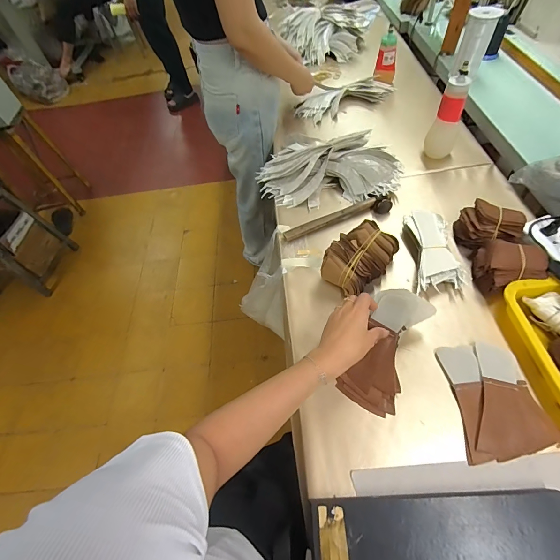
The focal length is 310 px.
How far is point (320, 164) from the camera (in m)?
0.714
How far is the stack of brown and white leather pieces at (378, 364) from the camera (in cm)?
49.0
